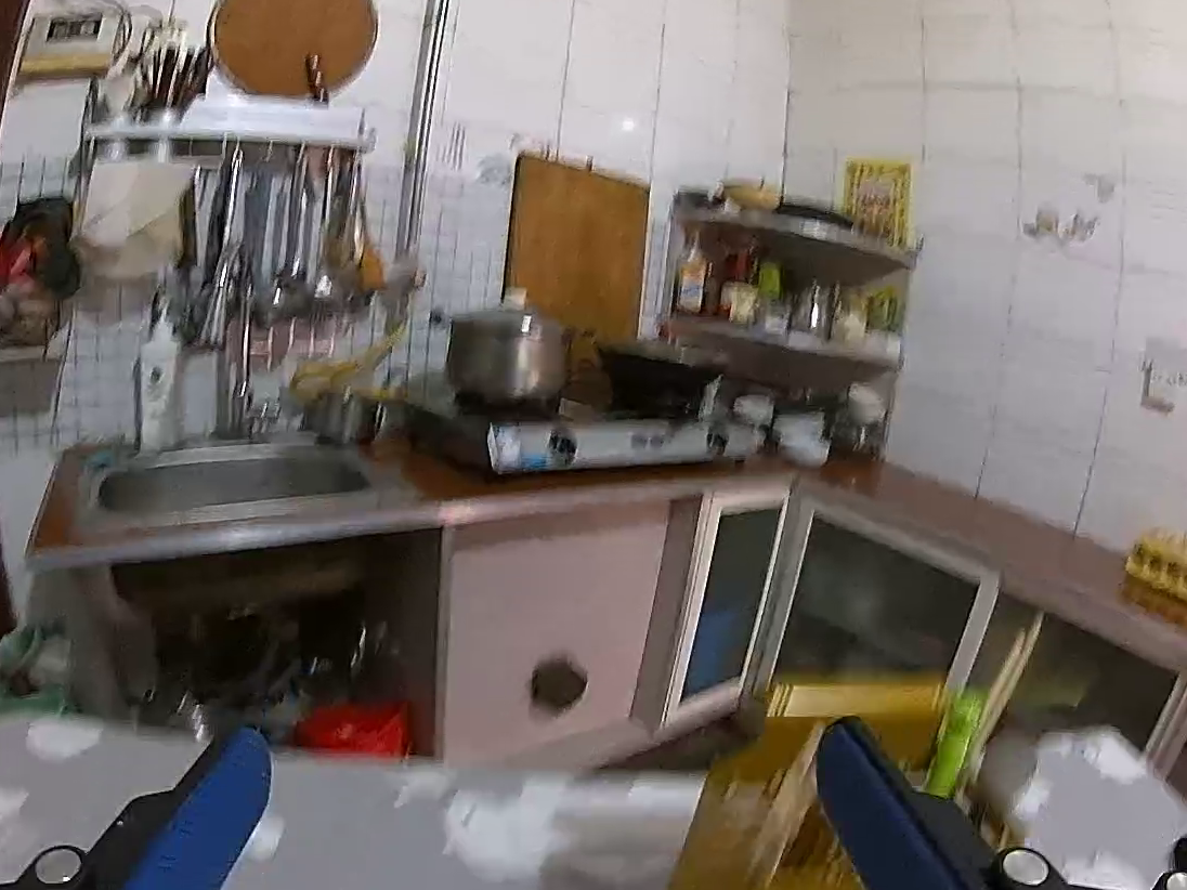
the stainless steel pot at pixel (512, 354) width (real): 228 mm.
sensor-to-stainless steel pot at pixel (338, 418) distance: 1317 mm.
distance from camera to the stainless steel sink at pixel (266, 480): 1039 mm.
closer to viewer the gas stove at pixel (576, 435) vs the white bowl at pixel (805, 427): The gas stove.
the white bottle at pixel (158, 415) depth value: 1141 mm.
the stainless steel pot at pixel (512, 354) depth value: 1200 mm.
